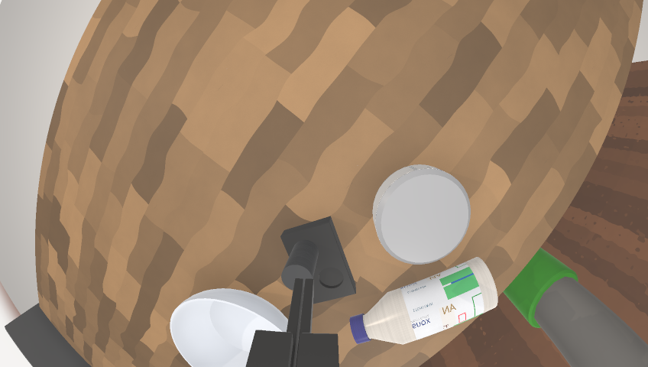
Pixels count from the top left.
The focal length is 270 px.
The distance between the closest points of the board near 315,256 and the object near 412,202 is 36 mm.
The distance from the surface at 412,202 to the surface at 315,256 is 91 mm.
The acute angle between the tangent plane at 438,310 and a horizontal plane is 27°.
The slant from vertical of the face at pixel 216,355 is 31°.
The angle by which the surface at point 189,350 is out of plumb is 11°.
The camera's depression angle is 78°.
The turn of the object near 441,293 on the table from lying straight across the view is 22°.
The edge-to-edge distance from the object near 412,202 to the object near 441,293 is 22 mm.
